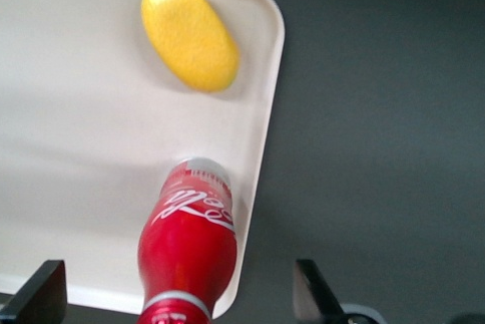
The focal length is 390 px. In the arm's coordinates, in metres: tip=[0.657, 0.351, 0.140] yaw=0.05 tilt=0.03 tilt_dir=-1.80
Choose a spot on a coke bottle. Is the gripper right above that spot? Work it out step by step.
Coke bottle: pixel (187, 254)
Going straight down, the gripper lands at: (177, 257)
Gap right in the picture ≈ 0.004 m
Gap up in the picture ≈ -0.001 m
Picture right, in the arm's axes = (cos(yaw), sin(yaw)) = (cos(0.05), sin(0.05)) = (0.999, 0.050)
Picture up, in the arm's axes = (-sin(yaw), cos(yaw)) = (-0.050, 0.999)
Move = gap right × picture right + gap up × picture up = 0.004 × (0.999, 0.050) + (-0.001) × (-0.050, 0.999) = (0.004, -0.001) m
Goal = tip + move = (0.657, 0.351) + (0.004, -0.001) = (0.661, 0.350) m
Distance to move = √(0.004² + (-0.001)²) = 0.004 m
Lined up (within 0.02 m)? 0.004 < 0.02, so yes
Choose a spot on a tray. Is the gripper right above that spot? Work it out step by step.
Tray: pixel (25, 114)
Going straight down, the gripper lands at: (177, 257)
Gap right in the picture ≈ -0.127 m
Gap up in the picture ≈ 0.047 m
Picture right, in the arm's axes = (cos(yaw), sin(yaw)) = (cos(0.05), sin(0.05)) = (0.999, 0.050)
Picture up, in the arm's axes = (-sin(yaw), cos(yaw)) = (-0.050, 0.999)
Move = gap right × picture right + gap up × picture up = -0.127 × (0.999, 0.050) + 0.047 × (-0.050, 0.999) = (-0.129, 0.041) m
Goal = tip + move = (0.657, 0.351) + (-0.129, 0.041) = (0.528, 0.392) m
Distance to move = √((-0.129)² + 0.041²) = 0.135 m
Lined up (within 0.02 m)? 0.135 ≥ 0.02, so no
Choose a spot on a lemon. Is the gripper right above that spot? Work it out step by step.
Lemon: pixel (189, 34)
Going straight down, the gripper lands at: (177, 257)
Gap right in the picture ≈ 0.004 m
Gap up in the picture ≈ 0.100 m
Picture right, in the arm's axes = (cos(yaw), sin(yaw)) = (cos(0.05), sin(0.05)) = (0.999, 0.050)
Picture up, in the arm's axes = (-sin(yaw), cos(yaw)) = (-0.050, 0.999)
Move = gap right × picture right + gap up × picture up = 0.004 × (0.999, 0.050) + 0.100 × (-0.050, 0.999) = (-0.001, 0.100) m
Goal = tip + move = (0.657, 0.351) + (-0.001, 0.100) = (0.656, 0.451) m
Distance to move = √((-0.001)² + 0.100²) = 0.100 m
Lined up (within 0.02 m)? 0.100 ≥ 0.02, so no
